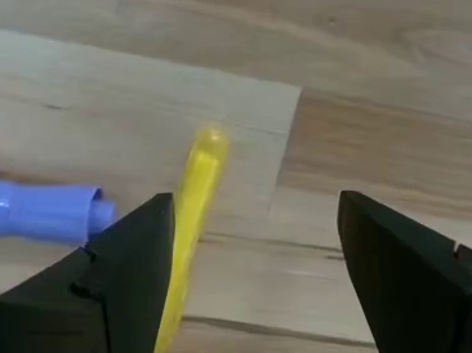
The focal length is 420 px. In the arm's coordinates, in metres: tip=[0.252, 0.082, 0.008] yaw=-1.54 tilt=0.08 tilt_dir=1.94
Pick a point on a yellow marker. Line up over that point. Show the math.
Yellow marker: pixel (209, 150)
Spot straight below the gripper: (260, 171)
Error right in the image ≈ -0.015 m
Error up in the image ≈ 0.008 m
Image right, in the arm's axes = (cos(yaw), sin(yaw)) = (cos(-1.54), sin(-1.54)) = (0.031, -1.000)
Image up, in the arm's axes = (-sin(yaw), cos(yaw)) = (1.000, 0.031)
Move = error right * image right + error up * image up = -0.015 * (0.031, -1.000) + 0.008 * (1.000, 0.031) = (0.008, 0.015) m
Goal = tip + move = (0.252, 0.082) + (0.008, 0.015) = (0.260, 0.097) m
Length of the move = sqrt(0.008^2 + 0.015^2) = 0.017 m
Already lined up (within 0.02 m)? 0.017 < 0.02, so yes
